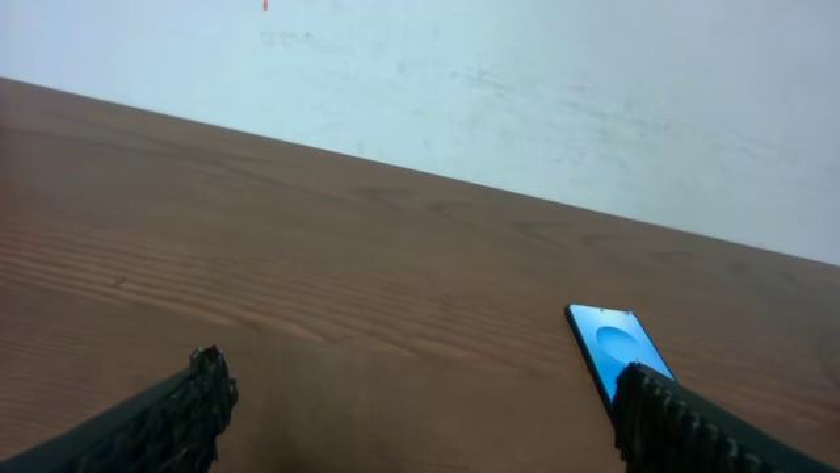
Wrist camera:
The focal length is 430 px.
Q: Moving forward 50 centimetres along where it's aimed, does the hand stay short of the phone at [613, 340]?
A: No
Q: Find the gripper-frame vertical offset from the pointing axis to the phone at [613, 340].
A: Down by 18.1 centimetres
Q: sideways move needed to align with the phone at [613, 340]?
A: Right by 17.2 centimetres
